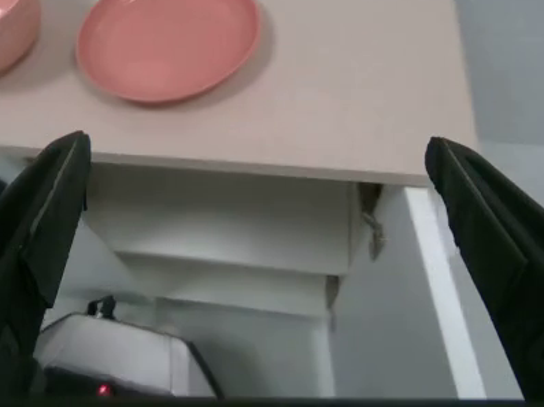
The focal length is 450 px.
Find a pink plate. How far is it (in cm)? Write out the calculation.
Location: (170, 29)
Edges: (77, 53), (257, 17)
Apparent size = sqrt((257 - 77)**2 + (53 - 17)**2) = 184 px
Actual size ~ 17.2 cm
Depth = focal length * actual size / apparent size = 450 * 17.2 / 184 = 42.1 cm
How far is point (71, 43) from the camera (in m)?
0.447
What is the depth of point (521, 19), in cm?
90.5
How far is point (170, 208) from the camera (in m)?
0.756
